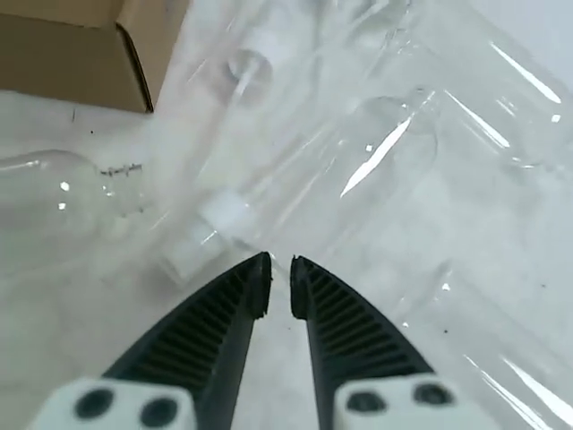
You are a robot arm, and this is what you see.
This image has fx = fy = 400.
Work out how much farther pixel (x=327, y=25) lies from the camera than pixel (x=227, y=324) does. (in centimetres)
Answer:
approximately 13.0 centimeters
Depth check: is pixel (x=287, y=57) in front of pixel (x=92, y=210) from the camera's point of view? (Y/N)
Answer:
N
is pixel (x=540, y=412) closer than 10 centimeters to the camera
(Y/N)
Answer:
N
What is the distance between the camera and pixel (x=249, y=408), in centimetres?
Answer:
approximately 15.9 centimeters
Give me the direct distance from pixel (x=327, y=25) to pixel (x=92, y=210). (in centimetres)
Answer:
approximately 16.2 centimeters
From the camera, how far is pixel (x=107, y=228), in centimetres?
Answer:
approximately 17.7 centimeters
